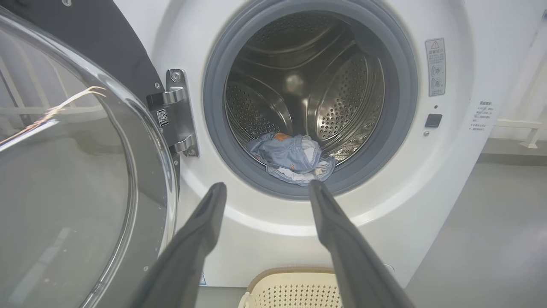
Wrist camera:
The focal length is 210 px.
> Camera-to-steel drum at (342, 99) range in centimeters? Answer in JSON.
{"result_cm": 67.1}
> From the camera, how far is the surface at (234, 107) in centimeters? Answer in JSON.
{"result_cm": 71.6}
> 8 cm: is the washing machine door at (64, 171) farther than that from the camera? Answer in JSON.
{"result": true}
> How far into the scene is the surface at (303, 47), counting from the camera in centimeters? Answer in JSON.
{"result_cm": 61.0}
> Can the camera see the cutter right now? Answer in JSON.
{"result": false}
